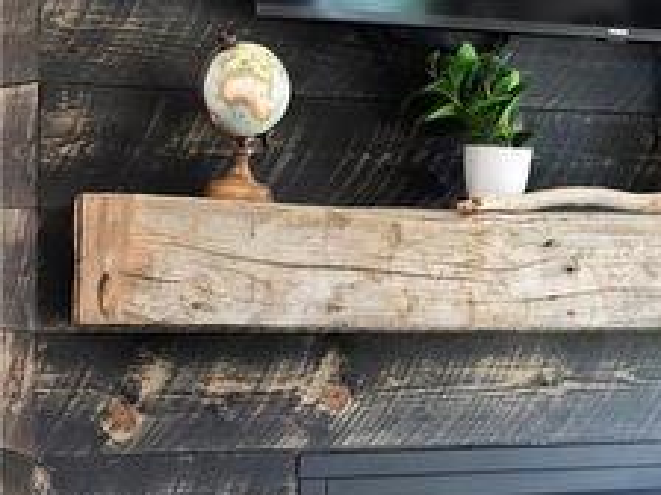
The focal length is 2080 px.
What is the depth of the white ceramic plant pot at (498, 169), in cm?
298.8
